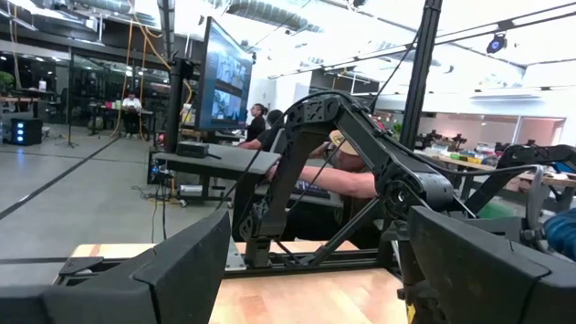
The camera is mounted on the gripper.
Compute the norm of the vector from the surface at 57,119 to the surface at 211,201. roughly 431.1cm
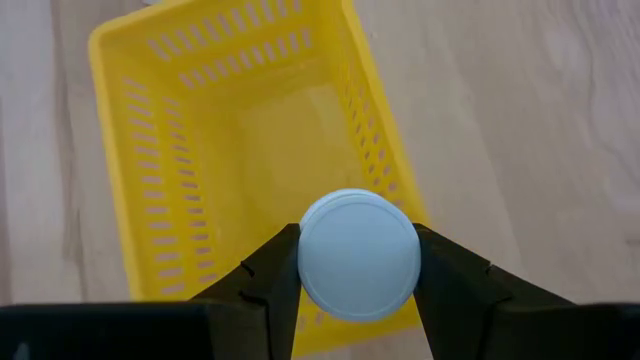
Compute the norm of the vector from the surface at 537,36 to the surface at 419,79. roughly 6.5cm
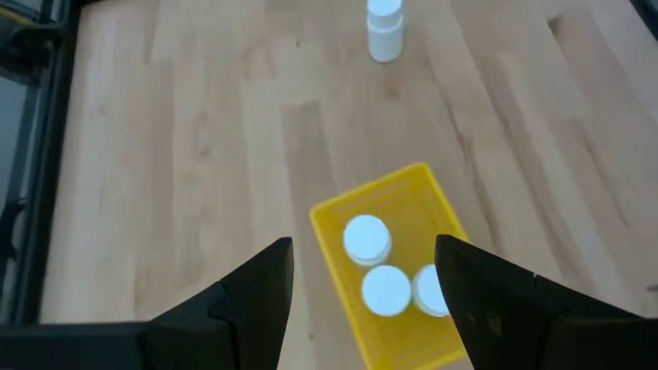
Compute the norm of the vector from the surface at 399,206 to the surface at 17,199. roughly 46.4cm
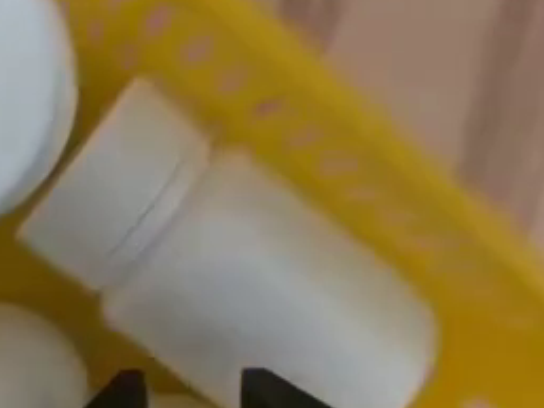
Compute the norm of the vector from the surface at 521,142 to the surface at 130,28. roughly 9.6cm
